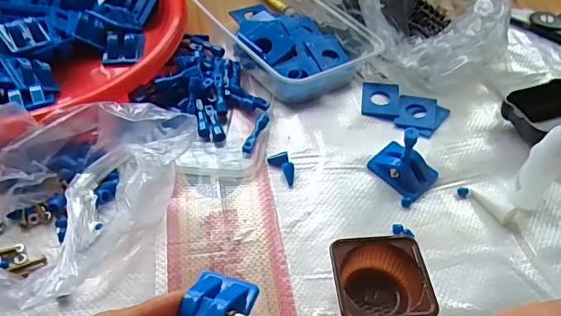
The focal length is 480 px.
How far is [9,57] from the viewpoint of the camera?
1.310ft

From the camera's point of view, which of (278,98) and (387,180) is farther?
(278,98)

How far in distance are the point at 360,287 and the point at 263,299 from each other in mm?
61

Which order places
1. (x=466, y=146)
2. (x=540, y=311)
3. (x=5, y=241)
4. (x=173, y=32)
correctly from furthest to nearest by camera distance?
1. (x=173, y=32)
2. (x=466, y=146)
3. (x=5, y=241)
4. (x=540, y=311)

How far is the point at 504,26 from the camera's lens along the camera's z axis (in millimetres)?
405

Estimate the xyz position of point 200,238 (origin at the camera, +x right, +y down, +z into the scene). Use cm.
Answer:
(-5.3, 5.3, 31.5)

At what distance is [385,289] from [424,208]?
0.076 metres

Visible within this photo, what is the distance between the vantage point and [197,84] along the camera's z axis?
397mm

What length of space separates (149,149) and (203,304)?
10.7 cm

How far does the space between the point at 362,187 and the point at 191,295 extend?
0.162m

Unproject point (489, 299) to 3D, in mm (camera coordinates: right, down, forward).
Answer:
(128, 86, 293)

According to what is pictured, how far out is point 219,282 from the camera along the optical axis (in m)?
0.246

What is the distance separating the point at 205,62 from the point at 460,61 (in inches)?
8.55

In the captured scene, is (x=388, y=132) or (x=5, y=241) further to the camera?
(x=388, y=132)

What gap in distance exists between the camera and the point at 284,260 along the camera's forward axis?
30.5cm

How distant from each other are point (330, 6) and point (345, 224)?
23.5 centimetres

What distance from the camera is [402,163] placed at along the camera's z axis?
1.145ft

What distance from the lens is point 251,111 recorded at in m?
0.399

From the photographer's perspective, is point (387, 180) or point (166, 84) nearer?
point (387, 180)

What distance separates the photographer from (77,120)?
0.330 m

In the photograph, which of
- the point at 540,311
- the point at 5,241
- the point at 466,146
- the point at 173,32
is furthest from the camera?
the point at 173,32

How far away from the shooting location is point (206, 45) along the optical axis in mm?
453

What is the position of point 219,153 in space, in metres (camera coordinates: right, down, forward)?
(-0.047, -0.004, 0.370)
